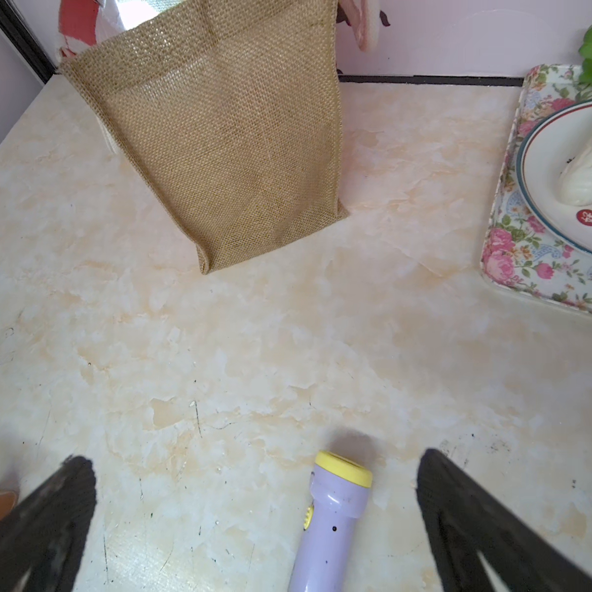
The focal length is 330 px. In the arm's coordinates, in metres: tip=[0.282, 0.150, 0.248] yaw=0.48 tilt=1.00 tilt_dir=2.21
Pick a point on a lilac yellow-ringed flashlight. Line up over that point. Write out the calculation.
Lilac yellow-ringed flashlight: at (331, 512)
Where the gripper would land: (314, 482)
Error right in the image ≈ 0.013 m
Error up in the image ≈ -0.019 m
Image right, in the arm's axes = (cos(yaw), sin(yaw)) = (cos(0.48), sin(0.48)) = (0.887, 0.462)
Image up, in the arm's axes = (-sin(yaw), cos(yaw)) = (-0.462, 0.887)
Move = error right · image right + error up · image up = 0.013 · (0.887, 0.462) + (-0.019) · (-0.462, 0.887) = (0.020, -0.011) m
Goal = tip + move = (0.282, 0.150) + (0.020, -0.011) = (0.302, 0.139) m
Length of the move = √(0.020² + (-0.011)²) = 0.023 m
Lined up before the move (within 0.02 m)? 0.023 ≥ 0.02, so no
